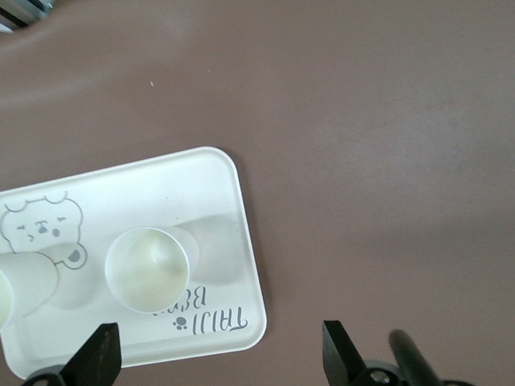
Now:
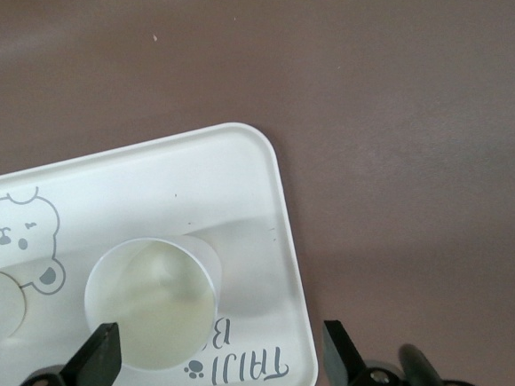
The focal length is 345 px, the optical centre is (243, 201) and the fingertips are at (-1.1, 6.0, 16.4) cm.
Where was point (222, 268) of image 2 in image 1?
[200, 250]
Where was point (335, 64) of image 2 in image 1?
[281, 103]
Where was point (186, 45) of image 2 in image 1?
[174, 89]
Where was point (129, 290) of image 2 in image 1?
[133, 265]
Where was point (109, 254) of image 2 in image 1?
[119, 239]
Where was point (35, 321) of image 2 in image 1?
[65, 289]
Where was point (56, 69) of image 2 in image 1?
[80, 106]
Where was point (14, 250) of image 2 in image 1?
[50, 237]
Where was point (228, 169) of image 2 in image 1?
[203, 180]
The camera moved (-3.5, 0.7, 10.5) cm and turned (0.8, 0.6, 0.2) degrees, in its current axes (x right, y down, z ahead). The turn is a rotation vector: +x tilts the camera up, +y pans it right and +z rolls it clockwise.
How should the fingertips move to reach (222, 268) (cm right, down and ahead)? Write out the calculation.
In image 1: (200, 250)
Lens distortion: small
With the camera's turn undone = (200, 250) rotated by (-0.8, -0.6, -0.2) degrees = (196, 255)
Shift in x = 196 - 222 = -26 px
Pixels from centre = 196 - 243 = -47 px
Depth = (focal length × move right - pixels from centre × move ahead) / shift = (345 × (-3.5) - (-47) × 10.5) / (-26) = (-1207.5 - (-493.5)) / (-26) = -714 / (-26) = 27.5 cm
Right of the camera = (x - centre x) × depth / focal length = (222 - 243) × 27.5 / 345 = -1.7 cm
Down from the camera = (y - centre y) × depth / focal length = (268 - 201) × 27.5 / 345 = 5.3 cm
Offset = (right, down, depth) - fingertips = (-1.7, 5.3, 27.5) - (-1.1, 6.0, 16.4) = (-0.6, -0.7, 11.1) cm
Between the fingers? no
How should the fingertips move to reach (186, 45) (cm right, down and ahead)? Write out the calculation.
In image 1: (174, 89)
Lens distortion: small
With the camera's turn undone = (174, 89) rotated by (-0.8, -0.6, -0.2) degrees = (170, 94)
Shift in y = 94 - 45 = 49 px
Pixels from centre = 94 - 201 = -107 px
Depth = (focal length × move down - pixels from centre × move ahead) / shift = (345 × 0.7 - (-107) × 10.5) / 49 = (241.5 - (-1123.5)) / 49 = 1365 / 49 = 27.9 cm
Right of the camera ≈ -4.7 cm
Down from the camera ≈ -12.7 cm
Offset = (right, down, depth) - fingertips = (-4.7, -12.7, 27.9) - (-1.1, 6.0, 16.4) = (-3.6, -18.7, 11.5) cm
Between the fingers? no
